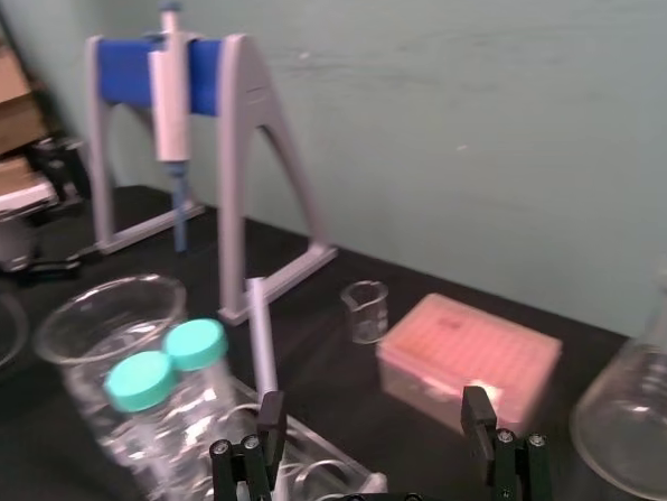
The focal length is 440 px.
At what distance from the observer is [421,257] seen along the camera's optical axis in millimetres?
870

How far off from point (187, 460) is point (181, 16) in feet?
3.21

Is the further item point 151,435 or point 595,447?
point 595,447

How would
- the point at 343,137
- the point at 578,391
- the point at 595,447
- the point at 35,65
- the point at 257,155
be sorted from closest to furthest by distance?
the point at 595,447 < the point at 578,391 < the point at 343,137 < the point at 257,155 < the point at 35,65

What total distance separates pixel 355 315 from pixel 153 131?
0.42 metres

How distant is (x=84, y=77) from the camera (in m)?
1.39

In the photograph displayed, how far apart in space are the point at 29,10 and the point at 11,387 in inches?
57.73

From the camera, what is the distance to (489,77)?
62.1cm

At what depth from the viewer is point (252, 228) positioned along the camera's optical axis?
2.177 ft

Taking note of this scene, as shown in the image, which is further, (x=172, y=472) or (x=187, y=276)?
(x=187, y=276)

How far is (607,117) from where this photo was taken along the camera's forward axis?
55.2 centimetres

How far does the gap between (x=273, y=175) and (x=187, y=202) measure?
0.33 meters

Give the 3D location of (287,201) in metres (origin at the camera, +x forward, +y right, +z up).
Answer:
(1.046, -0.109, 0.116)

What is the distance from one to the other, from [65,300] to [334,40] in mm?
574

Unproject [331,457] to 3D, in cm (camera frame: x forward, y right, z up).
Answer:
(25.3, -0.1, -11.9)

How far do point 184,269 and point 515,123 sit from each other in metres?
0.51

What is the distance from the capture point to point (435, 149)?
73.1cm

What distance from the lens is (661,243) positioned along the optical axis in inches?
22.85

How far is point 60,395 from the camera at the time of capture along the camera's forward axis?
1.349 ft

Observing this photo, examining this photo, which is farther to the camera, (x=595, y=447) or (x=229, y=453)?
(x=595, y=447)

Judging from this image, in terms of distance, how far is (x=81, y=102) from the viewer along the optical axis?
1.49m

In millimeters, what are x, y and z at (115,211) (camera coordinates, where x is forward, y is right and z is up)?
(771, -376, 68)

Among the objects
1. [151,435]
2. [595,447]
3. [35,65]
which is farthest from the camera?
[35,65]
